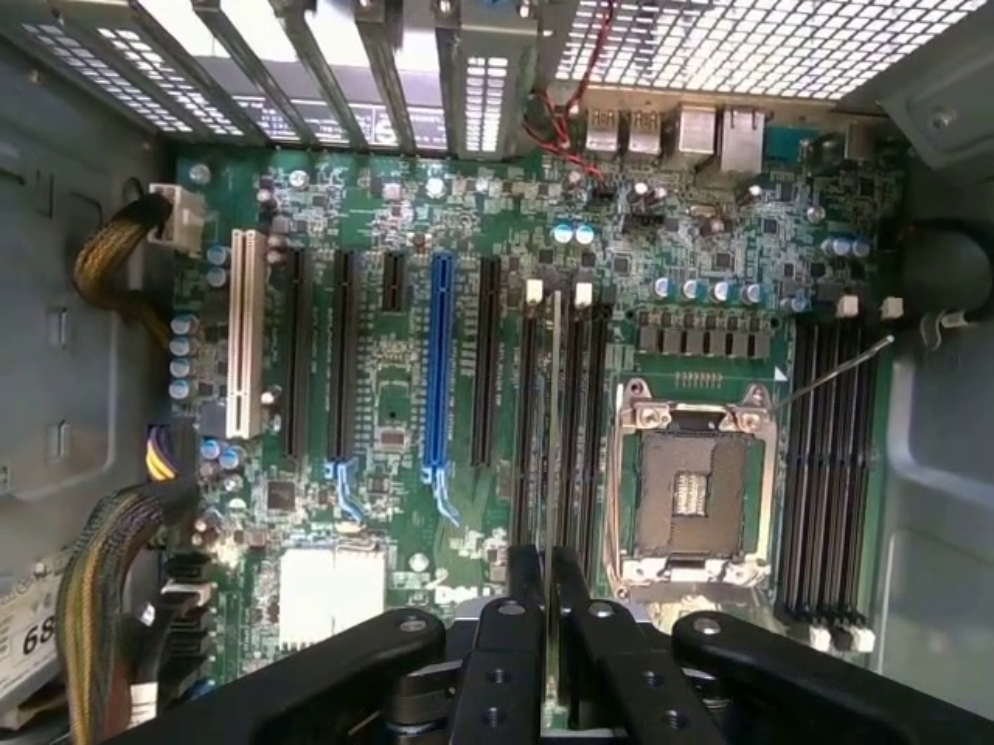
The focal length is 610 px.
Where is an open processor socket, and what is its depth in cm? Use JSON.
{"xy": [690, 494], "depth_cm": 27.6}
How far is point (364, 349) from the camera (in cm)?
26.8
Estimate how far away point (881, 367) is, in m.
0.278
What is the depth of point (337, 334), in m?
0.259
